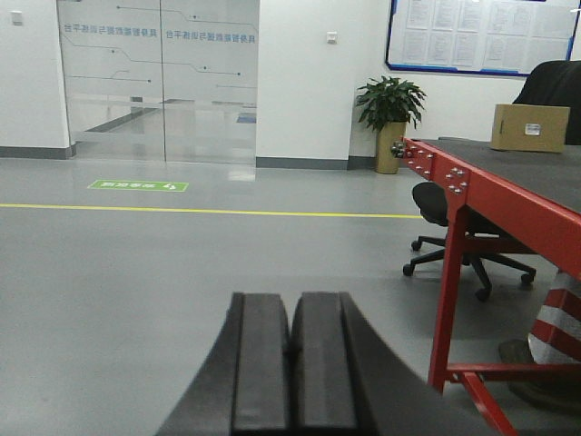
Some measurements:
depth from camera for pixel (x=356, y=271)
233 centimeters
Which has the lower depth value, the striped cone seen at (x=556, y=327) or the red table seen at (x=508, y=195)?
The red table
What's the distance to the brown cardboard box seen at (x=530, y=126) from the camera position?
147 centimeters
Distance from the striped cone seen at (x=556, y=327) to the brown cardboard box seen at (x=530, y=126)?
66 centimeters
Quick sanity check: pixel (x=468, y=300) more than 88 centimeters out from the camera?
Yes
